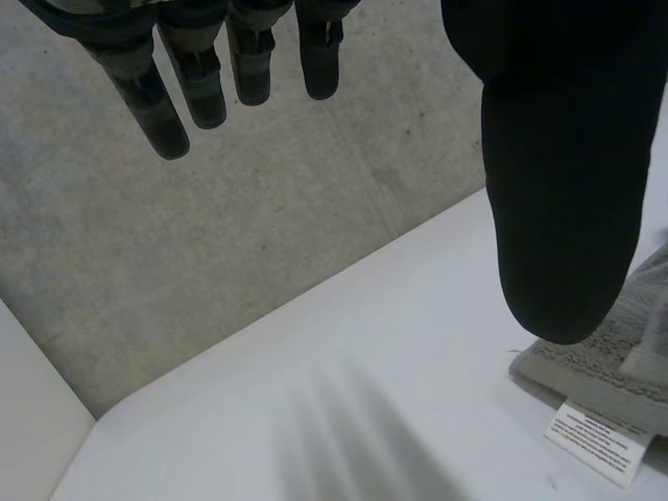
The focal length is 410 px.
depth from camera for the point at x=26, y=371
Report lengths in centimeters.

I'd estimate 54.7cm.

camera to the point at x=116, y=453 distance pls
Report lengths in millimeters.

Roughly 499mm from the viewpoint.

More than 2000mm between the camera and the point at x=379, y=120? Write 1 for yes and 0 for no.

0

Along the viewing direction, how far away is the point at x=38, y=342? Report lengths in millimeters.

About 606mm from the camera.

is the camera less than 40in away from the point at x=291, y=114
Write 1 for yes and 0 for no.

1

